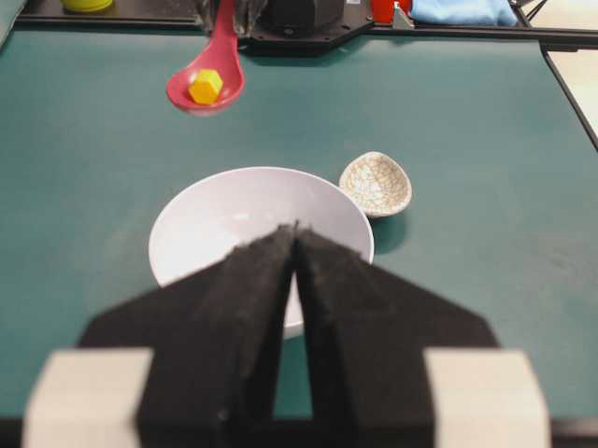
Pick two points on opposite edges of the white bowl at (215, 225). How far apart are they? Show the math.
Actual size ≈ 15.7 cm
Opposite edges: (151, 232), (359, 209)
Size in pixels = √((359 − 151)² + (232 − 209)²) = 209 px
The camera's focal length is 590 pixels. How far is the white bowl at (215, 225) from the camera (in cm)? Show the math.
Depth = focal length × actual size ÷ size in pixels = 590 × 15.7 ÷ 209 = 44.3 cm
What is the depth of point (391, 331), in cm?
6.7
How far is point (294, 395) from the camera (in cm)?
40.5
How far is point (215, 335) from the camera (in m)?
0.07
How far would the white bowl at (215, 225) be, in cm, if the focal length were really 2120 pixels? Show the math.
Depth = focal length × actual size ÷ size in pixels = 2120 × 15.7 ÷ 209 = 159.3 cm
